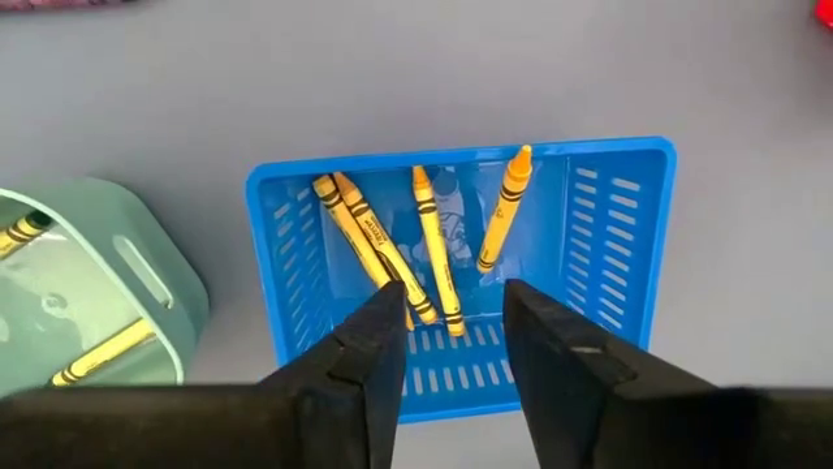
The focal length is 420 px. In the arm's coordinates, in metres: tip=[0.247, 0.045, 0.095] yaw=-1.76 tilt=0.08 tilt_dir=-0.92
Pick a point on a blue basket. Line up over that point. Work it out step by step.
Blue basket: at (582, 249)
Spot straight below the gripper: (432, 216)
Offset right in the image ~ 0.074 m
Offset up in the image ~ -0.017 m
Image right, in the arm's axes = (cos(yaw), sin(yaw)) = (cos(-1.76), sin(-1.76)) = (-0.188, -0.982)
Image up, in the arm's axes = (-sin(yaw), cos(yaw)) = (0.982, -0.188)
Move = offset right * image right + offset up * image up = 0.074 * (-0.188, -0.982) + (-0.017) * (0.982, -0.188) = (-0.031, -0.069) m
New position = tip + move = (0.247, 0.045) + (-0.031, -0.069) = (0.216, -0.024) m
Distance to move = sqrt((-0.031)**2 + (-0.069)**2) = 0.076 m
Lined up already (within 0.02 m)? 0.076 >= 0.02, so no
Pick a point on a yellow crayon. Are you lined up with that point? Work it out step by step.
Yellow crayon: at (518, 171)
Spot straight below the gripper: (432, 216)
Offset right in the image ~ 0.025 m
Offset up in the image ~ 0.028 m
Image right, in the arm's axes = (cos(yaw), sin(yaw)) = (cos(-1.76), sin(-1.76)) = (-0.188, -0.982)
Image up, in the arm's axes = (-sin(yaw), cos(yaw)) = (0.982, -0.188)
Move = offset right * image right + offset up * image up = 0.025 * (-0.188, -0.982) + 0.028 * (0.982, -0.188) = (0.023, -0.030) m
New position = tip + move = (0.247, 0.045) + (0.023, -0.030) = (0.270, 0.015) m
Distance to move = sqrt(0.023**2 + (-0.030)**2) = 0.038 m
Lined up (within 0.02 m)? 0.038 >= 0.02, so no
